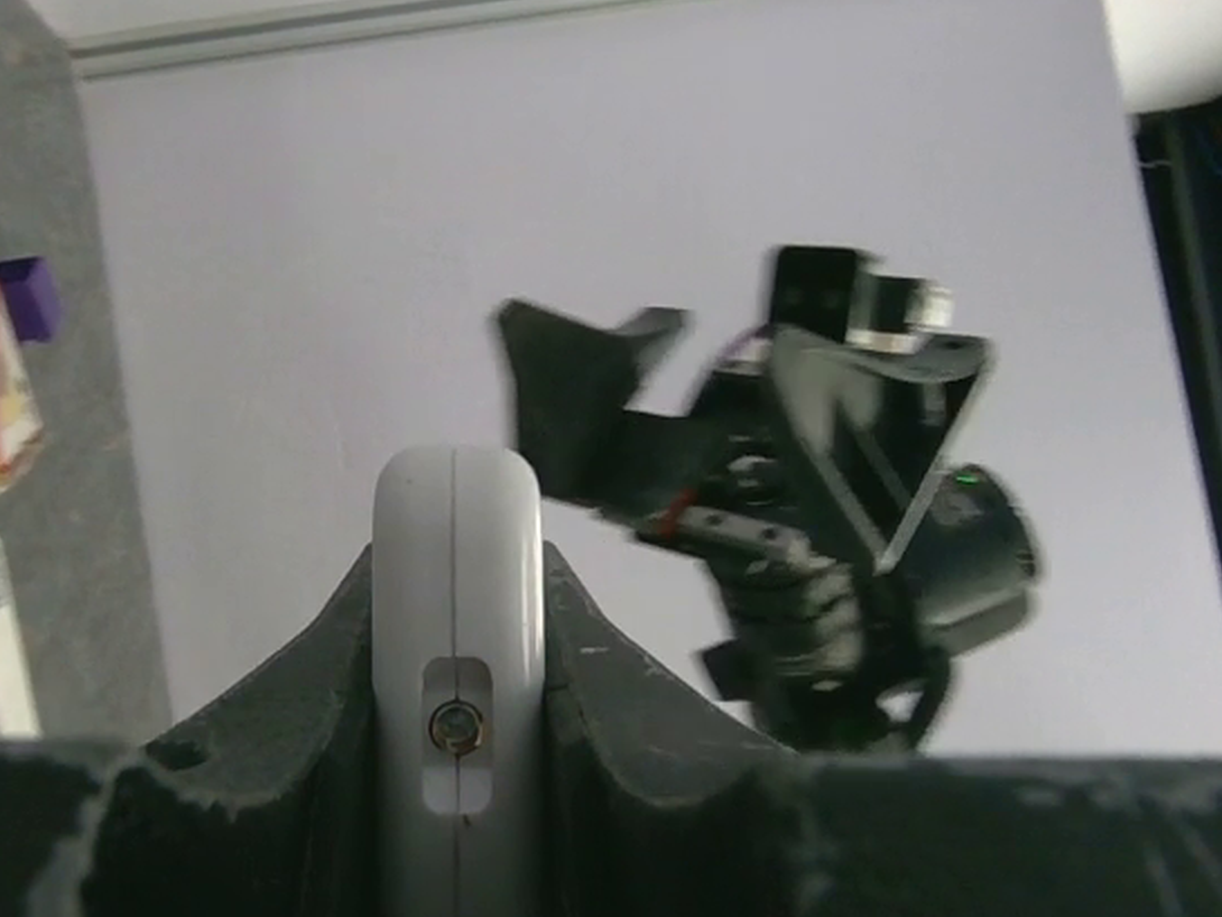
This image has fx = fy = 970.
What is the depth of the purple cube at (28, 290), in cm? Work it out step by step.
True size ≈ 4.8 cm
Endpoints: (14, 260), (51, 340)
Size in pixels = √((51 − 14)² + (340 − 260)²) = 88 px
Depth = focal length × true size / size in pixels = 970 × 4.8 / 88 = 52.9 cm
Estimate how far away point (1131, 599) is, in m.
0.863
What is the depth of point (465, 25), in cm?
85.5
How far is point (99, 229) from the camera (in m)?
0.790
